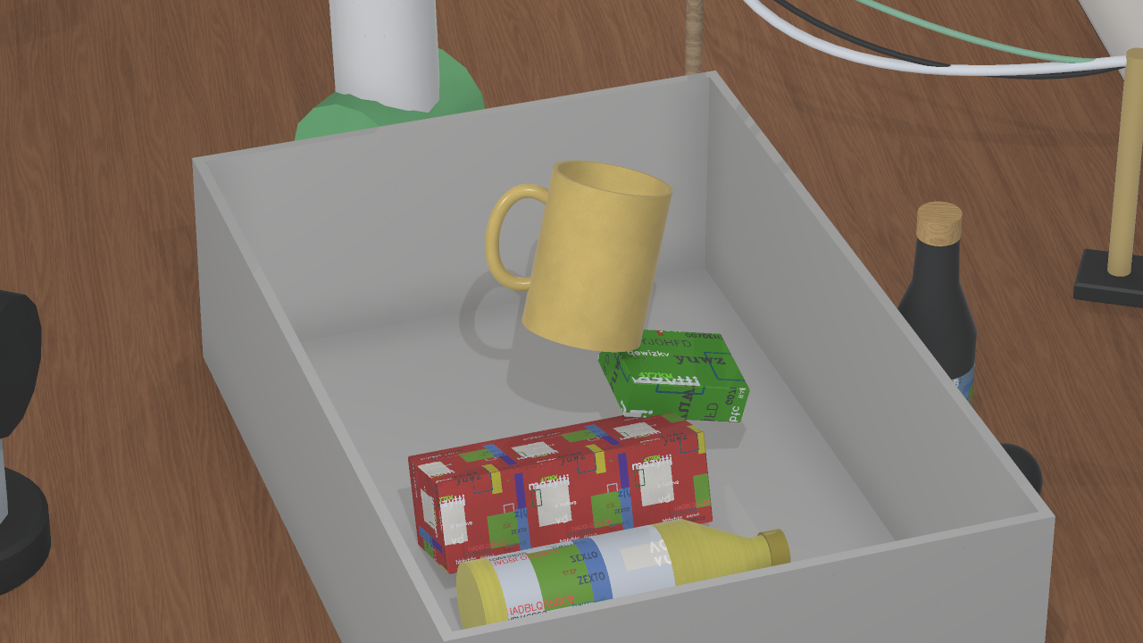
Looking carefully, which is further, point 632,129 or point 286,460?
point 632,129

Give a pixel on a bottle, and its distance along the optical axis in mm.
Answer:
(607, 568), 2649 mm

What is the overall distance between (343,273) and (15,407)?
14.16 inches

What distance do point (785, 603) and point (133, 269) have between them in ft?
2.581

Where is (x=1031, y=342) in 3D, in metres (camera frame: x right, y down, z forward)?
(0.342, 0.016, 3.000)

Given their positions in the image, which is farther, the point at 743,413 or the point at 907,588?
the point at 743,413

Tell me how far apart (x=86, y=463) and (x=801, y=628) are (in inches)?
24.16

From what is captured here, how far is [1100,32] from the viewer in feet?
11.278

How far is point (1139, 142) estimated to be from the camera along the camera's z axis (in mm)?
2989

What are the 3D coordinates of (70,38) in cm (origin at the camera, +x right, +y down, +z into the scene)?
(-42.0, -23.7, 338.8)

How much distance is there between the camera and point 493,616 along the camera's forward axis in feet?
8.609

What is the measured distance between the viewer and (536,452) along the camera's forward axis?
8.984 ft

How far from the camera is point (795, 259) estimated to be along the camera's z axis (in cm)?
288.0

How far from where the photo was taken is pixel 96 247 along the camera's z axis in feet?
10.198

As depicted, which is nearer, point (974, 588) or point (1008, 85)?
point (974, 588)

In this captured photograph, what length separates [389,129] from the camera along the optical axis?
2.923 m

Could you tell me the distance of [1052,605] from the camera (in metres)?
2.727

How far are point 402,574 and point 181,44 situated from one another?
1.000 meters

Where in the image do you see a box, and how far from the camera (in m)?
(558, 486), 2.719 m
